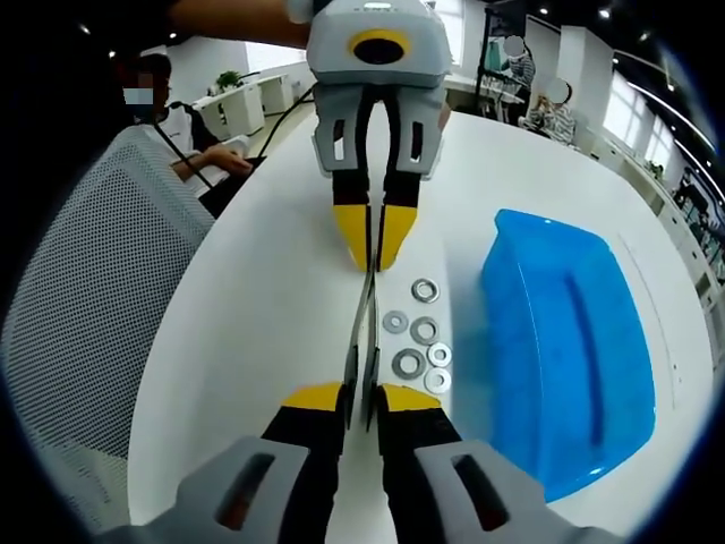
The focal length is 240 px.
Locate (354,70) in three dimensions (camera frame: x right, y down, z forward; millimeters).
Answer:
(-6, -114, 96)

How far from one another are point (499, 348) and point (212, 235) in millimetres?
264

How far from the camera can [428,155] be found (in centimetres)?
12.9

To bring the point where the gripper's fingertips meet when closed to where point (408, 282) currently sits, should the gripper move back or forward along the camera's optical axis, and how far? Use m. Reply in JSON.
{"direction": "forward", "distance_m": 0.043}

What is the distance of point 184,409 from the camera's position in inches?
4.19

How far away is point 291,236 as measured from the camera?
199 millimetres

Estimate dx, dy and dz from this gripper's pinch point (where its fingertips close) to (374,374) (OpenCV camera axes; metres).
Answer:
(0.002, -0.007, 0.001)

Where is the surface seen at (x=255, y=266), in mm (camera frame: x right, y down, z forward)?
(-88, -8, 179)

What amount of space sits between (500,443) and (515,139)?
579 millimetres

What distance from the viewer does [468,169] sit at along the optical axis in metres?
0.279

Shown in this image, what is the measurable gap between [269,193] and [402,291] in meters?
0.189

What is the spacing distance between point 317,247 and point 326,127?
95 mm

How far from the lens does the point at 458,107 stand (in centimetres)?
186.2

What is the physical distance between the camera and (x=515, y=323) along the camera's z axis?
0.348 ft

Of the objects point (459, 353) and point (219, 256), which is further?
point (219, 256)

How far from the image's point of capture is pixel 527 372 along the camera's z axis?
86 millimetres

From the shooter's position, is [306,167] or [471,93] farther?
[471,93]

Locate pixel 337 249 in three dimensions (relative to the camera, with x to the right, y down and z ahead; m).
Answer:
(-0.022, -0.021, 0.188)

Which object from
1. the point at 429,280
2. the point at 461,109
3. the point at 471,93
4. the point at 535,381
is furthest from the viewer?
the point at 461,109

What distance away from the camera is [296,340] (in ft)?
0.467

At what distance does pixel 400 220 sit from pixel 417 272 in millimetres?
46

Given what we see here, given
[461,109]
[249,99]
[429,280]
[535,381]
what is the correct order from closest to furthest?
1. [535,381]
2. [429,280]
3. [461,109]
4. [249,99]

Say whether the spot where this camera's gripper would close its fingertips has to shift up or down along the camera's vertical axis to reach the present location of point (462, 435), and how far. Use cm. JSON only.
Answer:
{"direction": "down", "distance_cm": 2.7}

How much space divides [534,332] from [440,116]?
133mm

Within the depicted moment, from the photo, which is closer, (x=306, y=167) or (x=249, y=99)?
(x=306, y=167)

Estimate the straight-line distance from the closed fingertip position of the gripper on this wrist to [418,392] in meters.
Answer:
0.040

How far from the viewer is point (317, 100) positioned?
11.9 cm
